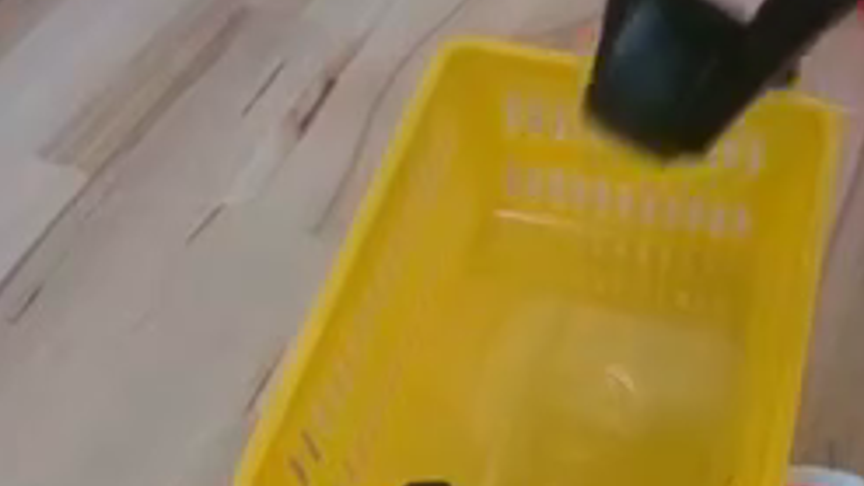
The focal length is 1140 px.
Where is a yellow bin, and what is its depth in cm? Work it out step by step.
Location: (334, 449)
Edge pixels: (326, 278), (804, 384)
Apparent size = sqrt((804 - 326)^2 + (384 - 278)^2) = 490 px
True size: about 11.3 cm
Distance = focal length * true size / apparent size = 1140 * 11.3 / 490 = 26.3 cm
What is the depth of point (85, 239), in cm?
34.9
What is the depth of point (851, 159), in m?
0.372
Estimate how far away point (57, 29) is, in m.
0.403
